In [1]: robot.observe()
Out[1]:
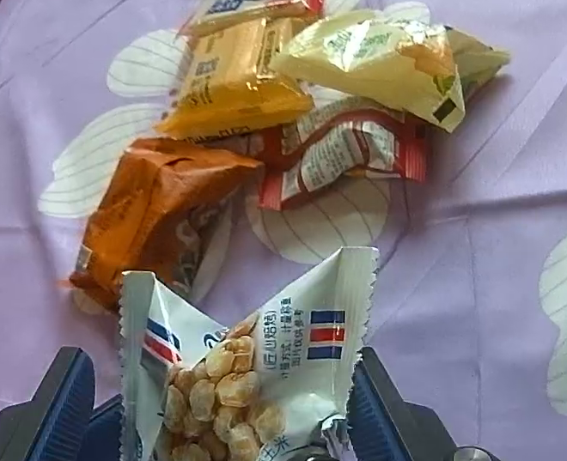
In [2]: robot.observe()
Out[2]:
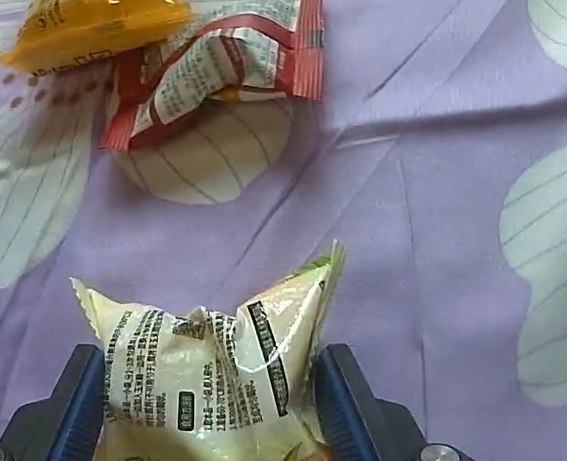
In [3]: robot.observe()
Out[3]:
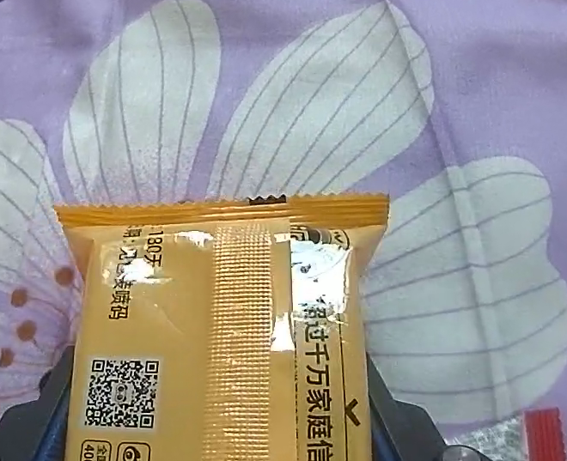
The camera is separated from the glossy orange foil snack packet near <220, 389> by 9.1 centimetres.
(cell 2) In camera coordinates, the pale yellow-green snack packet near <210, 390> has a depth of 10.2 centimetres.
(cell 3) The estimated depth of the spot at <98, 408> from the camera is 8.9 centimetres.
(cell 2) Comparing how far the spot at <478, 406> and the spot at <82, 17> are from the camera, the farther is the spot at <82, 17>.
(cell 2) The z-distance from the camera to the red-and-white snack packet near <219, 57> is 16.1 centimetres.
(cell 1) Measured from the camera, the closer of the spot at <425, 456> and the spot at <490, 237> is the spot at <425, 456>.
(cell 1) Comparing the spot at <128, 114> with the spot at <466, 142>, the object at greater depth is the spot at <128, 114>.
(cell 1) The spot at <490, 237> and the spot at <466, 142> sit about 4.9 centimetres from each other.
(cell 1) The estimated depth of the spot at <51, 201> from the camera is 30.6 centimetres.
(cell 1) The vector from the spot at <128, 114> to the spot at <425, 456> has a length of 29.3 centimetres.
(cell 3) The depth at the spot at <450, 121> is 16.0 centimetres.
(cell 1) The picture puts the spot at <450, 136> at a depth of 23.3 centimetres.
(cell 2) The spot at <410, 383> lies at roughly 13.3 centimetres from the camera.
